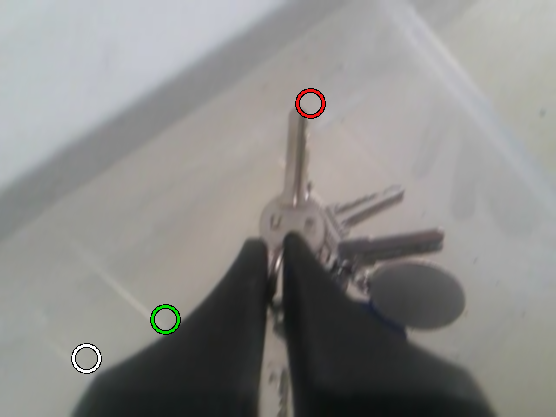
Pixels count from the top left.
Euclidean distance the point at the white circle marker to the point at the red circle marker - 9.3 inches.
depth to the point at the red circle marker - 12.8 inches.
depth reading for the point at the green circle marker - 11.5 inches.
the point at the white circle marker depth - 11.3 inches.
